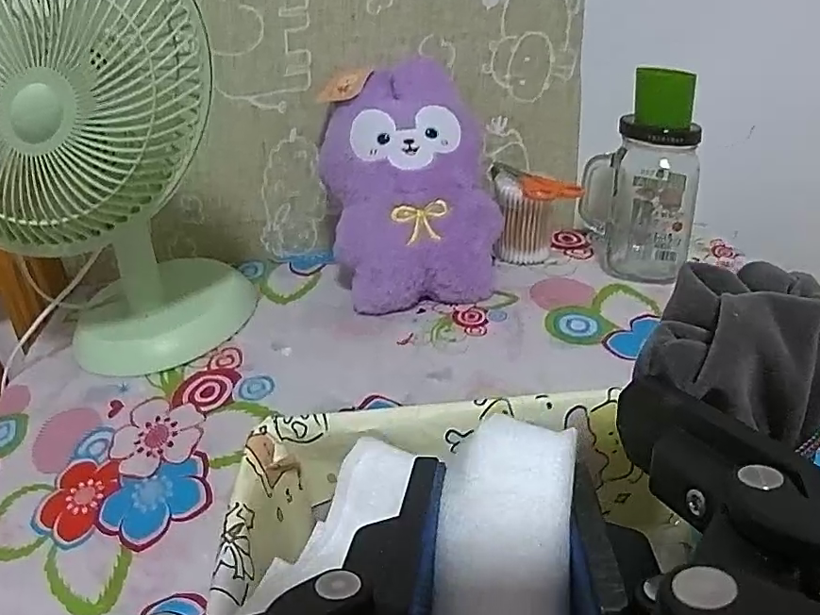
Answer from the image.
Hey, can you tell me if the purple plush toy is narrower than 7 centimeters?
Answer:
nope
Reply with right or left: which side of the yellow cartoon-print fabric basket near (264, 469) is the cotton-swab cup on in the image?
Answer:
right
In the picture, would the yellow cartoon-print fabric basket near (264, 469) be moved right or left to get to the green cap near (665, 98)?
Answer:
right
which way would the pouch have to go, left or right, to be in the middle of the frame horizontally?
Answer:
left
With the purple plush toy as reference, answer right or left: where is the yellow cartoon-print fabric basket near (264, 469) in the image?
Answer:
left
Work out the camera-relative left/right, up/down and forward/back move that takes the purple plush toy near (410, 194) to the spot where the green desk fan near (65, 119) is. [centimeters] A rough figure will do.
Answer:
left: 18, up: 2, back: 19
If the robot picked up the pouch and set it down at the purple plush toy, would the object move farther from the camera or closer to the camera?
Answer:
farther
